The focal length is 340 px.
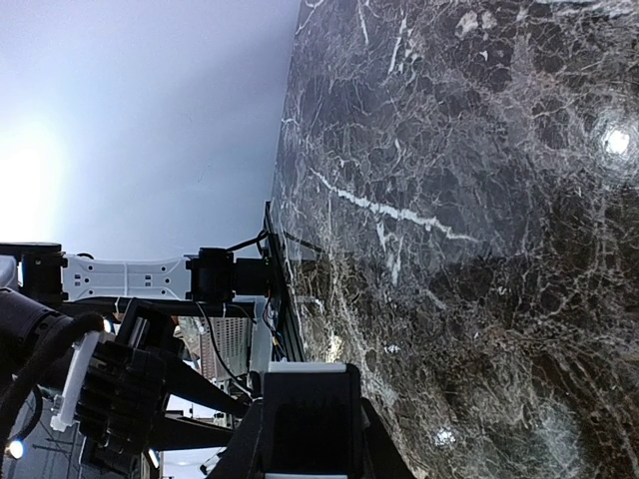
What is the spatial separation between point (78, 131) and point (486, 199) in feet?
2.37

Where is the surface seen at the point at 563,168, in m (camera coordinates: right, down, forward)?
(0.079, -0.023, 0.085)

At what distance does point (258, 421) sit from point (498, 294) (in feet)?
0.31

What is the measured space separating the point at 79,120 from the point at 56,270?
1.160 feet

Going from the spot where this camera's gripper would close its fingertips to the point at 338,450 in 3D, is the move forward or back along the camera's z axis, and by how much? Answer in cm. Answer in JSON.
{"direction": "back", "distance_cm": 2.7}

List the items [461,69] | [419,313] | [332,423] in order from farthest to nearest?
[419,313]
[461,69]
[332,423]

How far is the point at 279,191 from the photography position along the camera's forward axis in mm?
586

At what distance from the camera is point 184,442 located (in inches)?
5.75

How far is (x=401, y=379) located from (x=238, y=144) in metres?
0.57

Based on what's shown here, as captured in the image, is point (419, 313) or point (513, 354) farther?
point (419, 313)

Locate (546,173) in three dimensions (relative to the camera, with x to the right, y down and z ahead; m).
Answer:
(0.077, -0.022, 0.091)

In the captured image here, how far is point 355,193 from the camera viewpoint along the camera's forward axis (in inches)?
9.97

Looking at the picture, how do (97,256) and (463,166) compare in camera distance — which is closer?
(463,166)

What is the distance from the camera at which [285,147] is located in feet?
1.80

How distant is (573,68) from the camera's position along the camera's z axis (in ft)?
0.25

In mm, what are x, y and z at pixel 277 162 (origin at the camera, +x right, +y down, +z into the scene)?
(-62, -147, 628)

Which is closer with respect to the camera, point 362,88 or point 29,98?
point 362,88

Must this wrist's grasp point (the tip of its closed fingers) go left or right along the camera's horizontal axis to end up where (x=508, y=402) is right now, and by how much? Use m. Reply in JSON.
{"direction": "right", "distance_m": 0.071}

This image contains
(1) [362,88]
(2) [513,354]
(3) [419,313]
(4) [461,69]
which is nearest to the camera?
(2) [513,354]

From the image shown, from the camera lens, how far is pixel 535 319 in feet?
0.31

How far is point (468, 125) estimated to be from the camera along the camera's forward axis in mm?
130

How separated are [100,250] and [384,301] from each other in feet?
2.43

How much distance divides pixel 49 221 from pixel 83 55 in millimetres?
381

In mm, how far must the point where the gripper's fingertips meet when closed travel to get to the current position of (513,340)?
74

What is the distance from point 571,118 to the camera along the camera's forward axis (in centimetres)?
8.0

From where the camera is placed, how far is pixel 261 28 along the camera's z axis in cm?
53.6

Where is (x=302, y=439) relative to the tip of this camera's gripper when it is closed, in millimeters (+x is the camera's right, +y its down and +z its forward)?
(-2, -7, -26)
